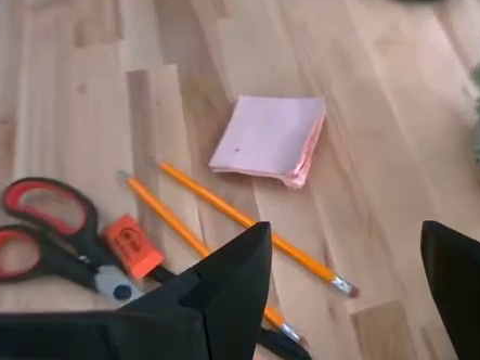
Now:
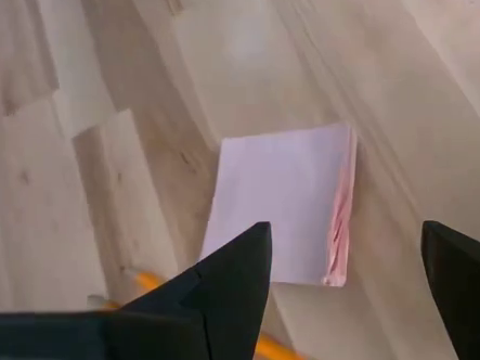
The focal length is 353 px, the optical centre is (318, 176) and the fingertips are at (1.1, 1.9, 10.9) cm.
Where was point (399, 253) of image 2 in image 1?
[339, 182]
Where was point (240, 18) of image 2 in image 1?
[264, 32]
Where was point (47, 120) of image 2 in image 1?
[109, 57]
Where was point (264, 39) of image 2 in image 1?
[277, 47]
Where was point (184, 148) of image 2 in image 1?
[210, 95]
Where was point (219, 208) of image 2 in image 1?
[229, 136]
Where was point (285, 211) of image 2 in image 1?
[273, 142]
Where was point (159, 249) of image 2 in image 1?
[180, 153]
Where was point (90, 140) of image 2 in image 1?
[141, 77]
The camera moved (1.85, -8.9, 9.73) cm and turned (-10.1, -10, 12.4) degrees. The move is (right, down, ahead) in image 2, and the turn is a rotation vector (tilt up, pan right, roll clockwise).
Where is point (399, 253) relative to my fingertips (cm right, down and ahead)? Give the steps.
Match in image 1: (339, 182)
Lens distortion: small
Corrected for the turn = (339, 182) rotated by (10.1, 10, -12.4) degrees = (396, 107)
Disparity in y = 107 − 253 = -146 px
Pixels from centre = 107 − 176 = -69 px
Depth = (focal length × move down − pixels from centre × move ahead) ÷ disparity = (353 × (-8.9) − (-69) × 9.73) ÷ (-146) = (-3141.7 − (-671.37)) ÷ (-146) = -2470.33 ÷ (-146) = 16.9 cm
Right of the camera = (x − centre x) × depth ÷ focal length = (399 − 318) × 16.9 ÷ 353 = 3.9 cm
Down from the camera = (y − centre y) × depth ÷ focal length = (253 − 176) × 16.9 ÷ 353 = 3.7 cm
Offset = (right, down, depth) − fingertips = (3.9, 3.7, 16.9) − (1.1, 1.9, 10.9) = (2.8, 1.8, 6.0) cm
Between the fingers? no
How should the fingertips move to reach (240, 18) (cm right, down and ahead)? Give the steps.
Match in image 1: (264, 32)
Lens distortion: small
Corrected for the turn = (264, 32) rotated by (10.1, 10, -12.4) degrees = (285, -33)
Disparity in y = -33 − 18 = -51 px
Pixels from centre = -33 − 176 = -209 px
Depth = (focal length × move down − pixels from centre × move ahead) ÷ disparity = (353 × (-8.9) − (-209) × 9.73) ÷ (-51) = (-3141.7 − (-2033.57)) ÷ (-51) = -1108.13 ÷ (-51) = 21.7 cm
Right of the camera = (x − centre x) × depth ÷ focal length = (240 − 318) × 21.7 ÷ 353 = -4.8 cm
Down from the camera = (y − centre y) × depth ÷ focal length = (18 − 176) × 21.7 ÷ 353 = -9.7 cm
Offset = (right, down, depth) − fingertips = (-4.8, -9.7, 21.7) − (1.1, 1.9, 10.9) = (-5.9, -11.6, 10.8) cm
Between the fingers? no
